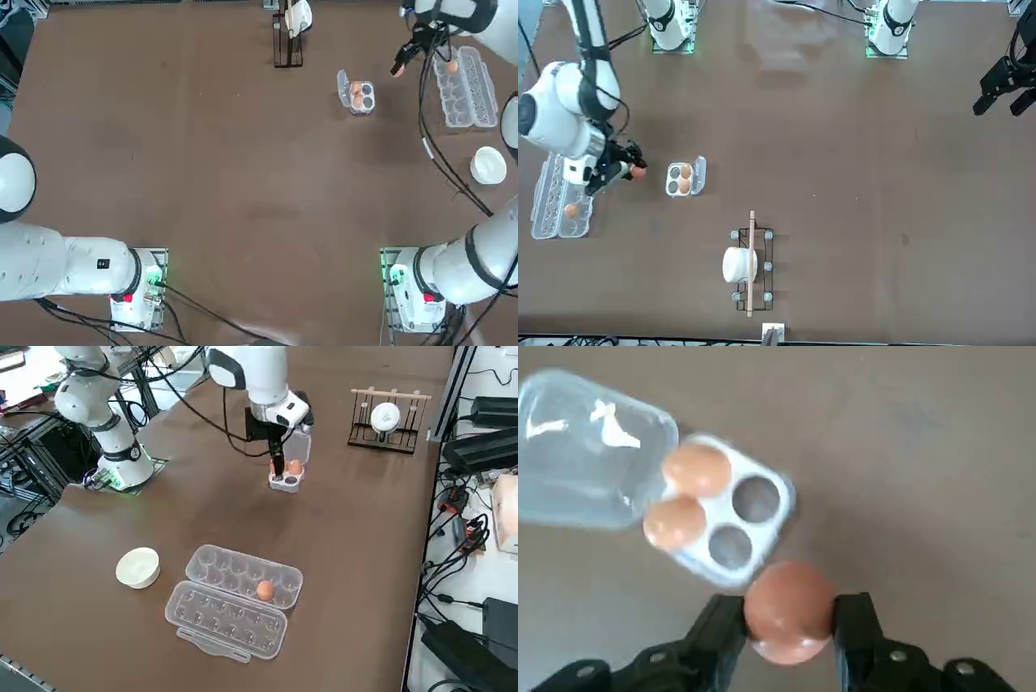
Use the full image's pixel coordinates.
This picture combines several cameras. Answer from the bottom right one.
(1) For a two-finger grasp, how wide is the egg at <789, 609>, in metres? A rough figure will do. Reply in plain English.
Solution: In reality, the egg at <789, 609> is 0.03 m wide.
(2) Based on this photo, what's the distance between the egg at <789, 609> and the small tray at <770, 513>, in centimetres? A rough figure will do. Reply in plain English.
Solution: Measured point to point, the egg at <789, 609> and the small tray at <770, 513> are 19 cm apart.
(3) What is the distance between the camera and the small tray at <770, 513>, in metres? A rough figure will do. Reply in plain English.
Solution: In camera coordinates, the small tray at <770, 513> has a depth of 0.31 m.
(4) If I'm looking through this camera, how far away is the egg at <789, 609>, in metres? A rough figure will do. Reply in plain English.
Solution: Measured from the camera, the egg at <789, 609> is 0.12 m away.
